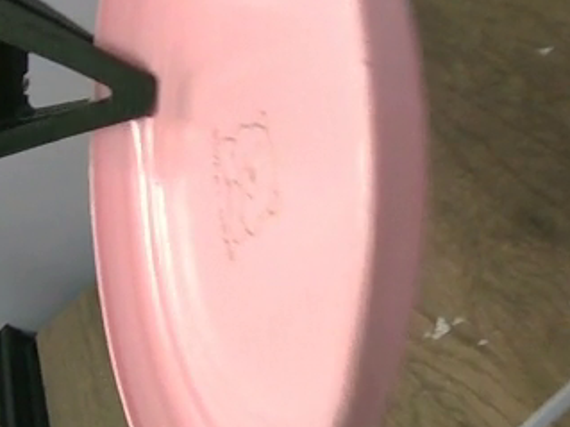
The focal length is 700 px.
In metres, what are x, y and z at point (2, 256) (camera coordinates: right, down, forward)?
(-0.312, 0.047, 0.771)

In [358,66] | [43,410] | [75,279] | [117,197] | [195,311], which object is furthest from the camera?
[75,279]

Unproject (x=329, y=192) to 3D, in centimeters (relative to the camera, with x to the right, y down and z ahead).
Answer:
(1.0, -0.5, 16.2)

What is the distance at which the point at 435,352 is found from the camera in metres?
0.447

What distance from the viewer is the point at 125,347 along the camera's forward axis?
261mm

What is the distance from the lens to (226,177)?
0.727ft

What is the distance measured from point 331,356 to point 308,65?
7.0 cm

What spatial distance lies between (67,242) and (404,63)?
0.729 m

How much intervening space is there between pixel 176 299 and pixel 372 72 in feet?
0.540

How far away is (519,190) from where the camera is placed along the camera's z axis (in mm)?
485

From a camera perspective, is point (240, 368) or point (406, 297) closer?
point (406, 297)

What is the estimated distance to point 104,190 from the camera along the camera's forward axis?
280 mm

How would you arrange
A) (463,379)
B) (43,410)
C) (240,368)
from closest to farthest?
(240,368), (463,379), (43,410)

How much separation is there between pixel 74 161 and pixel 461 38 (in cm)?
41.6

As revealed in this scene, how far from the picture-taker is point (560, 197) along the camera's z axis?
1.515 ft

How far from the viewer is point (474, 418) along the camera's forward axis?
0.404m

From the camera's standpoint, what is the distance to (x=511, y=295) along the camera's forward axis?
0.438m

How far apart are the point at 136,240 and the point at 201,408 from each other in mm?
77

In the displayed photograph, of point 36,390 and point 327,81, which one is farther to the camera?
point 36,390

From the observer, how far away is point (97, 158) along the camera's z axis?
0.919 feet

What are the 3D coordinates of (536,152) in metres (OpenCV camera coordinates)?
(0.180, -0.043, 0.495)

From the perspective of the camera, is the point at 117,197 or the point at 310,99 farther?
the point at 117,197

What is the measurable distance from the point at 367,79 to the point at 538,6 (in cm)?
54.2
